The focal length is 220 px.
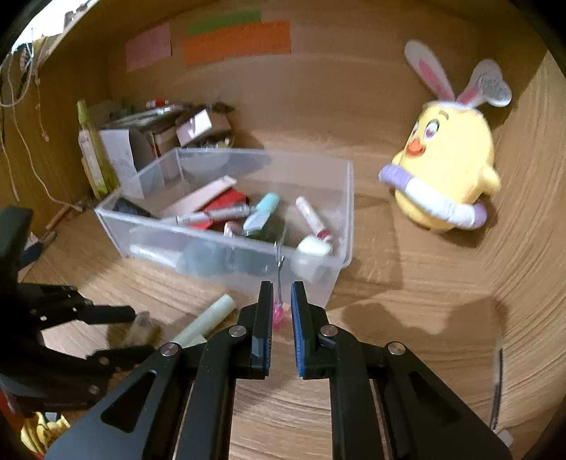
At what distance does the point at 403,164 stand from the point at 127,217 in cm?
31.9

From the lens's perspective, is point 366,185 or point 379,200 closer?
point 379,200

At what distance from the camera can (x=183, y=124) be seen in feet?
1.030

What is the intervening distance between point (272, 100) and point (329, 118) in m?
0.100

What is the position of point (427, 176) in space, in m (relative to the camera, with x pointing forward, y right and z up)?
(0.197, 0.166, 0.066)

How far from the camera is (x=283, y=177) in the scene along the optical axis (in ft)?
0.903

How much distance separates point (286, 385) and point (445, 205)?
223 mm

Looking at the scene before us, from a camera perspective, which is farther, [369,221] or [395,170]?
[369,221]

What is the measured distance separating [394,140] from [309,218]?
8.63 inches

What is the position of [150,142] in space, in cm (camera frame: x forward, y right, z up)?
(30.6, -22.1, 16.1)

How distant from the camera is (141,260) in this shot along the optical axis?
22.9 cm

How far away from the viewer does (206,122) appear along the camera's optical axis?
0.306m

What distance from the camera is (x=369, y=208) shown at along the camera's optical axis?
293 mm

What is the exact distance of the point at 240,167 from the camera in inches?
11.10

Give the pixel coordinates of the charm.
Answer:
(279,315)

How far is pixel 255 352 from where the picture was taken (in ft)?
0.217

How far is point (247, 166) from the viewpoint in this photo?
27.8 centimetres
